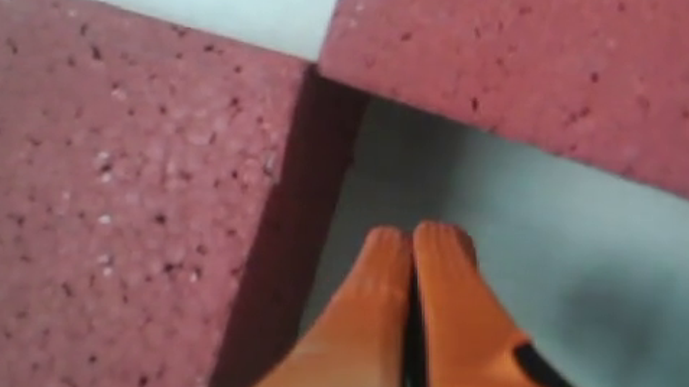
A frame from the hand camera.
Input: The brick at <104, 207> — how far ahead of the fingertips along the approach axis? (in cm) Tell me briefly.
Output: 0.6 cm in the pointing direction.
